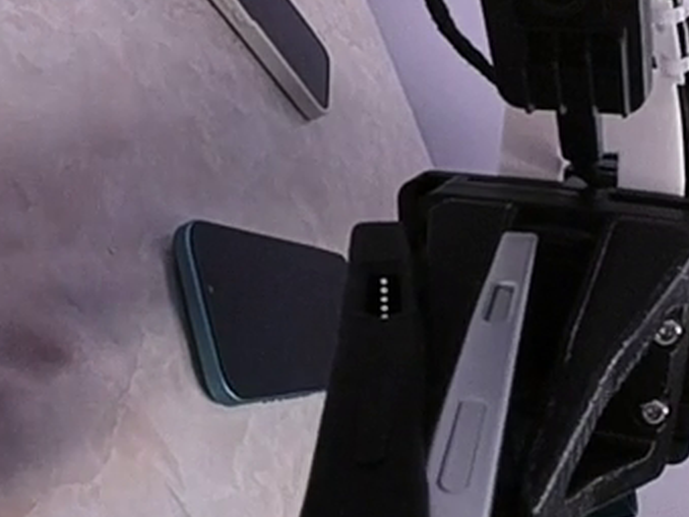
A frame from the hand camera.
### How far off is the spot at pixel 204,51 from the spot at pixel 301,465 (centimeters)? Number only.
20.3

### Which is at less depth: the spot at pixel 135,259 or the spot at pixel 39,214?
spot at pixel 39,214

### what is the distance from camera to the spot at pixel 348,39 minus the distance to the spot at pixel 78,471
(Unit: centimeters) Number only.
39.4

### Tell me the distance between the camera and the spot at pixel 301,465. (Unit: centimeters) Number only.
29.0

